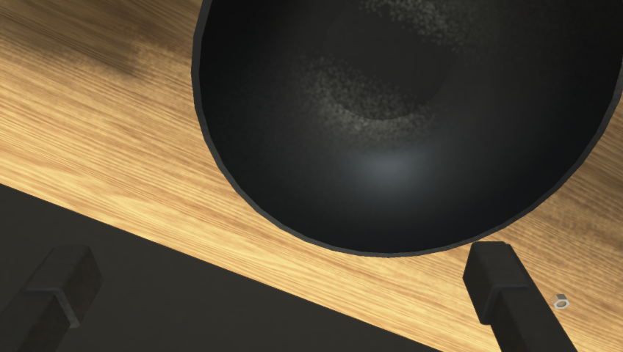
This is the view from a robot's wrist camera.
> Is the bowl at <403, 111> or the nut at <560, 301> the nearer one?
the bowl
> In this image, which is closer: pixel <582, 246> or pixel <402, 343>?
pixel <582, 246>
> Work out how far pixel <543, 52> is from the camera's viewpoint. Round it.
roughly 7in
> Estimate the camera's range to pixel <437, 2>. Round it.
roughly 7in
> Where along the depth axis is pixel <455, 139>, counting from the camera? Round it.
roughly 8in
